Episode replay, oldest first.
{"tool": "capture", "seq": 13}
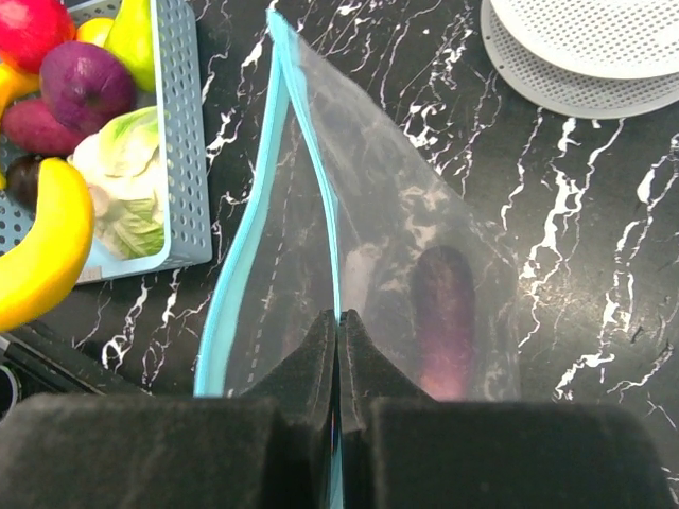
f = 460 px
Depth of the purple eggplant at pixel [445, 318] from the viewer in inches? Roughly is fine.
Roughly 15 in
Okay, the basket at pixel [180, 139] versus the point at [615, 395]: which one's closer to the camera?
The point at [615, 395]
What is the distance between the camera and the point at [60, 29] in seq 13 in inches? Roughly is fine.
Roughly 16 in
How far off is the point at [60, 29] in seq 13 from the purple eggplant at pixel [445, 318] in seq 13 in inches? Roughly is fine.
Roughly 17 in
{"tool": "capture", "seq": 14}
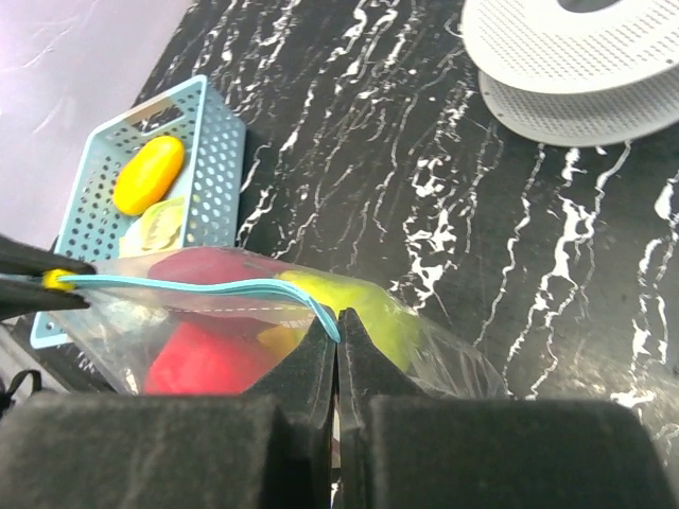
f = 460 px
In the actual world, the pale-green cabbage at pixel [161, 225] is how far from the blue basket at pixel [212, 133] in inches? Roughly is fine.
Roughly 5 in
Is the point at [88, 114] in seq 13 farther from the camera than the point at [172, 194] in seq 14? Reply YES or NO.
NO
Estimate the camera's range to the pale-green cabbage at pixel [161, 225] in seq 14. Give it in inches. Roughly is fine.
Roughly 18 in
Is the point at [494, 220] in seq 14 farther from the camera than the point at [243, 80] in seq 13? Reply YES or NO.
NO
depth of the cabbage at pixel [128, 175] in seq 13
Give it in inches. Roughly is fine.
Roughly 15 in
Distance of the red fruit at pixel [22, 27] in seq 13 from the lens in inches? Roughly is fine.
Roughly 16 in
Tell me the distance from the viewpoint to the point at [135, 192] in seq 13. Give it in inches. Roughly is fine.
Roughly 15 in
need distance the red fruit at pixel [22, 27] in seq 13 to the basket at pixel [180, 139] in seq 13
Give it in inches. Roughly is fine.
Roughly 7 in
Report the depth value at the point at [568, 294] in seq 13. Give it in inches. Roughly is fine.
Roughly 14 in
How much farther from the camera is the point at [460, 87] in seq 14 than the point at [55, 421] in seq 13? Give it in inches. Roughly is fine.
16 in
